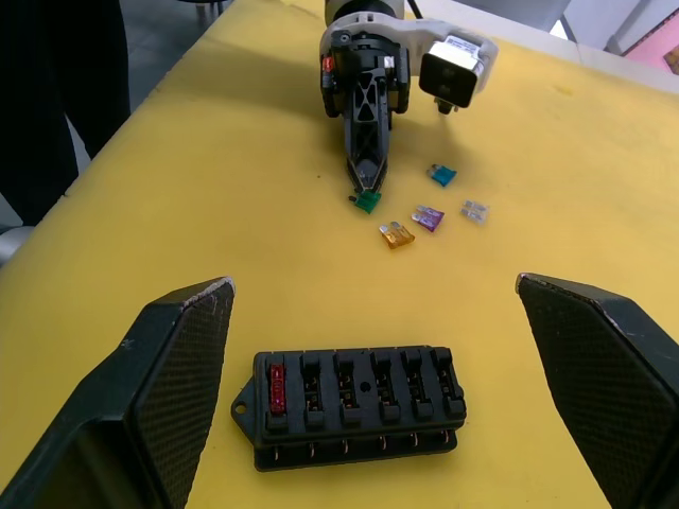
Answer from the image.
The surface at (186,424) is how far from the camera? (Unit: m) roughly 0.072 m
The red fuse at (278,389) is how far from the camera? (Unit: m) roughly 0.166 m
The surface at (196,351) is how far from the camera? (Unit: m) roughly 0.079 m
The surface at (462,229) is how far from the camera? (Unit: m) roughly 0.284 m
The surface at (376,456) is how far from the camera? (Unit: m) roughly 0.172 m
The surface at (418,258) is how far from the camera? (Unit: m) roughly 0.259 m
